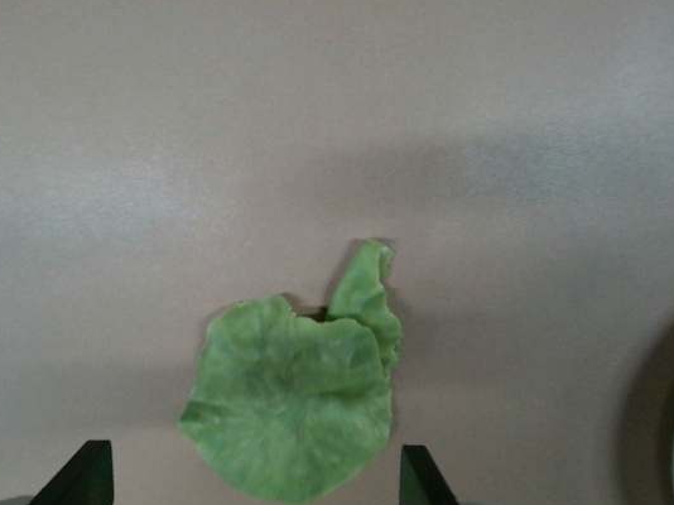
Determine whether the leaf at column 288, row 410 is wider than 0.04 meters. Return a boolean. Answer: true
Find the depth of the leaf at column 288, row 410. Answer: ~10 inches
